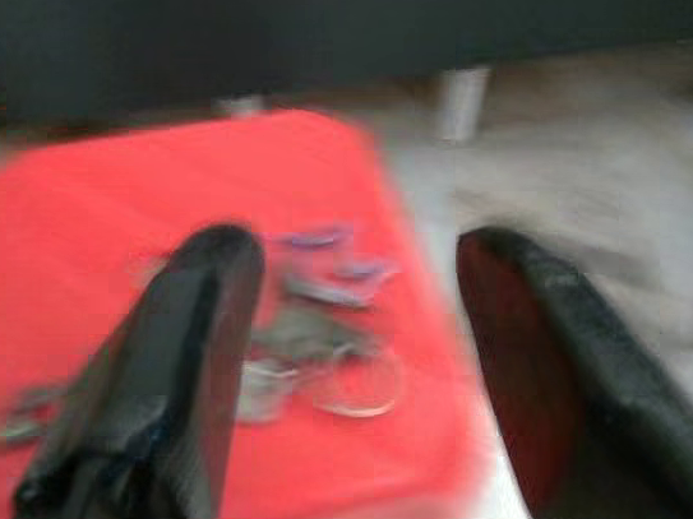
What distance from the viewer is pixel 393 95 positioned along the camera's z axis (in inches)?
30.79

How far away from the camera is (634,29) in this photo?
0.785 m

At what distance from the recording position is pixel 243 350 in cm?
8.6

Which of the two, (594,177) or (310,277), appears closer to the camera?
(310,277)

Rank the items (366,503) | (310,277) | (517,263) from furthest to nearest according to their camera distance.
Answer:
(310,277) → (366,503) → (517,263)

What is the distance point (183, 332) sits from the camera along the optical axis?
0.200ft

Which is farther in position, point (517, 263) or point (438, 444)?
point (438, 444)

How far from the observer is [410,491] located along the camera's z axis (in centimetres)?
18.9

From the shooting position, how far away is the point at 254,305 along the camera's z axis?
0.096 m

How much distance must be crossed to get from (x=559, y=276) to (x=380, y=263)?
7.16 inches

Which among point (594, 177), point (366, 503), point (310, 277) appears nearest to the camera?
point (366, 503)

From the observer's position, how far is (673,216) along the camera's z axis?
85.9cm

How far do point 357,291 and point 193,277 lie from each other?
6.75 inches

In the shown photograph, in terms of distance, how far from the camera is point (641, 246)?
0.827 meters

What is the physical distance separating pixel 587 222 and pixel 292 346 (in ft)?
2.495

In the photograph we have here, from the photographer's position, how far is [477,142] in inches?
37.11

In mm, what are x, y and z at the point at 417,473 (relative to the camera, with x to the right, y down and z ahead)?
(26, 79, 192)

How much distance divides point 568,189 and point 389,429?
794mm

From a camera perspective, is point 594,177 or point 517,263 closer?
point 517,263

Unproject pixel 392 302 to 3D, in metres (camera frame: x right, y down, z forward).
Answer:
(0.021, 0.020, 0.237)

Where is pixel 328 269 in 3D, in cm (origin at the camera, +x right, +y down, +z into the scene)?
(-0.9, 0.5, 24.8)

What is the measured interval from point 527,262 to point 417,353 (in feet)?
0.499

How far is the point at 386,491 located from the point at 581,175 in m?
0.846
